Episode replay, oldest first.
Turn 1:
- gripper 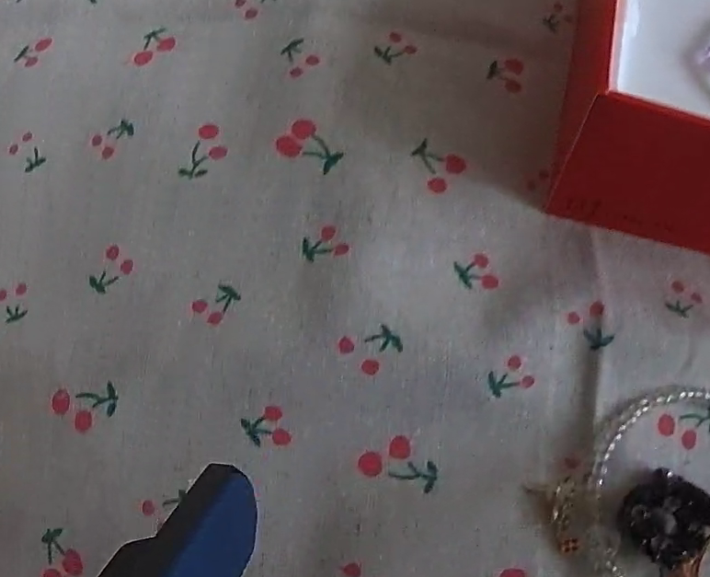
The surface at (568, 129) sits 0.167 metres from the camera.
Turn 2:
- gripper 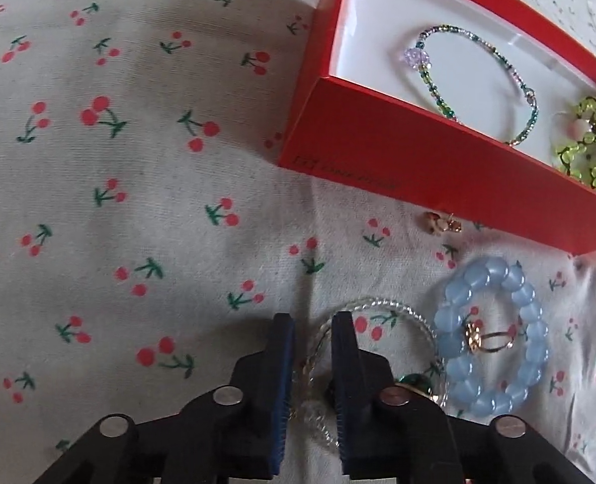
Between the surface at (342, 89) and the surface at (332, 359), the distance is 0.070 metres.
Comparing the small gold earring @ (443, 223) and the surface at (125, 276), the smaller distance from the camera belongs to the surface at (125, 276).
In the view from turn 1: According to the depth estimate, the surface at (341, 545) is 0.156 metres from the camera.
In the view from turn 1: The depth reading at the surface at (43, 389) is 0.169 metres.
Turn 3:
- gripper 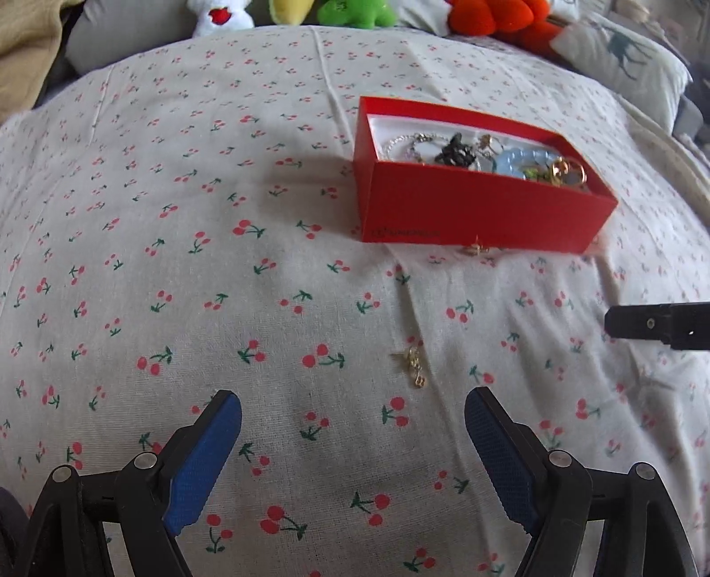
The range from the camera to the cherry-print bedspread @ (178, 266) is 0.165 metres.
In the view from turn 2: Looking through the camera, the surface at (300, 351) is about 0.125 metres away.
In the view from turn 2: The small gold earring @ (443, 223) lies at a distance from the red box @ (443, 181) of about 0.030 metres.
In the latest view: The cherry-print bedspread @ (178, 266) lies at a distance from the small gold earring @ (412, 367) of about 0.138 metres.
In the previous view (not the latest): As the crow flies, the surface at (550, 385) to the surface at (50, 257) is 0.229 metres.
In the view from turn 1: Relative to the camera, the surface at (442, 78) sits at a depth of 0.195 metres.
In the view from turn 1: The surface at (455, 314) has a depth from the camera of 0.171 metres.
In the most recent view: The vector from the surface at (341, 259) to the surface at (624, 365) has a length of 0.195 metres.
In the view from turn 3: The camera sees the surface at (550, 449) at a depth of 0.126 metres.
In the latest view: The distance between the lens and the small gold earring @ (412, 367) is 0.151 metres.
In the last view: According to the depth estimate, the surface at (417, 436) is 0.131 metres from the camera.
